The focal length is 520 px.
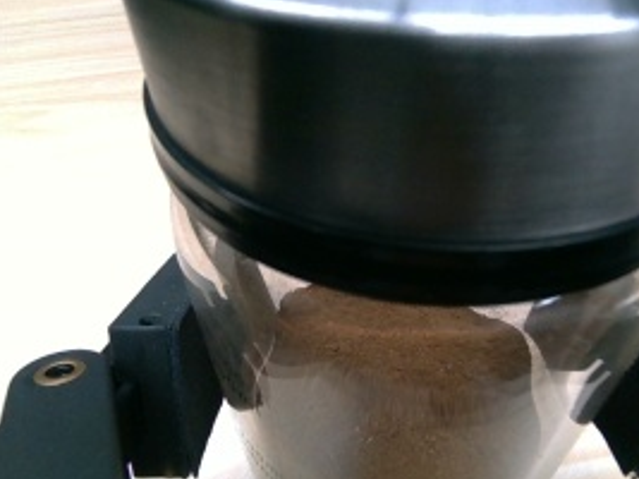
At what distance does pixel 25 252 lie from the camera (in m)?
0.21

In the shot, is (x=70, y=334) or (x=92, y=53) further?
(x=92, y=53)

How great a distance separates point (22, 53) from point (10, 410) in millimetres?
350

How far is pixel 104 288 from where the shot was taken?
19.6 cm

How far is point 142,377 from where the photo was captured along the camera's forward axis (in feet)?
0.25

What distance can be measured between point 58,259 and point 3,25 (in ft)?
0.87

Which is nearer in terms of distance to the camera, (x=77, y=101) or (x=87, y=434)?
(x=87, y=434)

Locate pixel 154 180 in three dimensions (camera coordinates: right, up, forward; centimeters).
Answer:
(-7.4, 2.7, 24.0)

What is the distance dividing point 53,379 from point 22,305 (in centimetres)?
14.4

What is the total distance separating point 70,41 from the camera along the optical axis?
35.6 centimetres

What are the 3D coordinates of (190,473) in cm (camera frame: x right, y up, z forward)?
(-1.9, -3.5, 7.8)

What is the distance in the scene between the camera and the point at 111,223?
0.22 metres

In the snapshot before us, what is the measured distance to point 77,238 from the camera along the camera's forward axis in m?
0.22

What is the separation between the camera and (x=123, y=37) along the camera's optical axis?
35.5 cm

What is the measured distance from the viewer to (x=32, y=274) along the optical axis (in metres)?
0.20

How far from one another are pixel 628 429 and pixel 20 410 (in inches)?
3.38

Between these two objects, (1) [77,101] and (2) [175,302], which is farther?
(1) [77,101]
